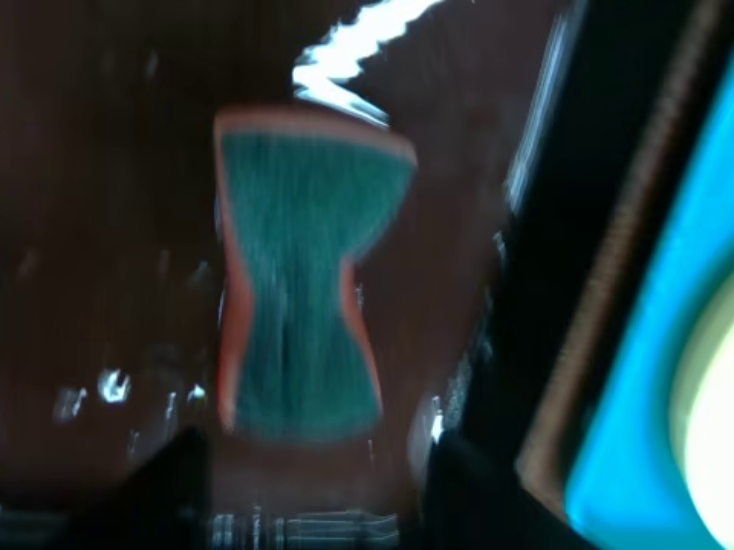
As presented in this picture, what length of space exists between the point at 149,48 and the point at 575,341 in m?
0.18

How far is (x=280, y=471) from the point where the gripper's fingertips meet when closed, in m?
0.10

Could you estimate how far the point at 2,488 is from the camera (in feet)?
0.53

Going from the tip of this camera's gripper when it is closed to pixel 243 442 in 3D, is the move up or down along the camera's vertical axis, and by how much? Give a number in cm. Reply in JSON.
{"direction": "down", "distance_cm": 2.7}

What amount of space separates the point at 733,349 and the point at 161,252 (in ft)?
0.73

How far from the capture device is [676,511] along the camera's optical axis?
0.24 meters

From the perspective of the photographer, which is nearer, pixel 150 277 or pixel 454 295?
pixel 150 277

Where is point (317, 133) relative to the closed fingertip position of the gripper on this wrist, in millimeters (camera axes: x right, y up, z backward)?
(-3, 70, -30)

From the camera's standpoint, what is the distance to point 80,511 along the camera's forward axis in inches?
6.79

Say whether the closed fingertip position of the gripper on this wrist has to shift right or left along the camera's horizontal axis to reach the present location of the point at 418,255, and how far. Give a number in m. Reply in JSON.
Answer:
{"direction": "right", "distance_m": 0.026}

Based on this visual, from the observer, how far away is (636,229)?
0.19m

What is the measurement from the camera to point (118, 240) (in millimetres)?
145

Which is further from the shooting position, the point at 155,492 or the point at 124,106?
the point at 124,106

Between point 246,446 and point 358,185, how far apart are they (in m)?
0.11

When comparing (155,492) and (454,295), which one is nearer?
(155,492)

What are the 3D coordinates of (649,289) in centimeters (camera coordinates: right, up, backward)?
(10.5, -0.5, -19.5)

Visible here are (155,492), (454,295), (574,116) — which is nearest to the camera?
(155,492)

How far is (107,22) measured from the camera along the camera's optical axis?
0.13 metres

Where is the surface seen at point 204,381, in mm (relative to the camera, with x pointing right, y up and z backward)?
(-56, -37, -167)

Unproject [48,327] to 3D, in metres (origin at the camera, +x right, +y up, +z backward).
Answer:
(-0.101, -0.017, -0.148)

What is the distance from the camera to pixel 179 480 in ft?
0.24

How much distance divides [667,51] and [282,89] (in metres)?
0.11

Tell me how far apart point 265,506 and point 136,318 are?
0.09 meters

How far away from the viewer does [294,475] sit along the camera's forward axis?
0.19 m

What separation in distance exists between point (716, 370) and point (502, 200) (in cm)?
12.3

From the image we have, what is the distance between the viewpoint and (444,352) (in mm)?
184

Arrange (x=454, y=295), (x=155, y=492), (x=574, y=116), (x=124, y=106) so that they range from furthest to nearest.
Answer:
1. (x=454, y=295)
2. (x=574, y=116)
3. (x=124, y=106)
4. (x=155, y=492)
